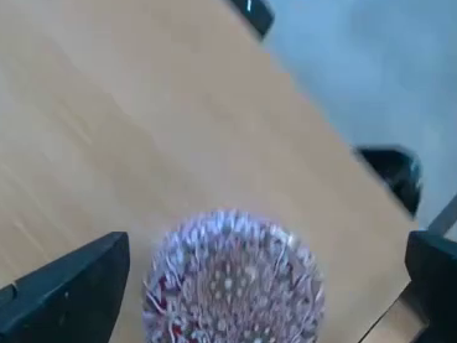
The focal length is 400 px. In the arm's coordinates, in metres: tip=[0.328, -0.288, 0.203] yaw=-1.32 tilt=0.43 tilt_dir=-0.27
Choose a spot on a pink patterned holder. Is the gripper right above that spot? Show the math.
Pink patterned holder: at (239, 327)
Going straight down, the gripper lands at: (232, 224)
Gap right in the picture ≈ -0.008 m
Gap up in the picture ≈ -0.025 m
Picture right, in the arm's axes = (cos(yaw), sin(yaw)) = (cos(-1.32), sin(-1.32)) = (0.248, -0.969)
Picture up, in the arm's axes = (-sin(yaw), cos(yaw)) = (0.969, 0.248)
Move = gap right × picture right + gap up × picture up = -0.008 × (0.248, -0.969) + (-0.025) × (0.969, 0.248) = (-0.026, 0.002) m
Goal = tip + move = (0.328, -0.288) + (-0.026, 0.002) = (0.302, -0.286) m
Length of the move = √((-0.026)² + 0.002²) = 0.026 m
Lined up (within 0.02 m)? 0.026 ≥ 0.02, so no
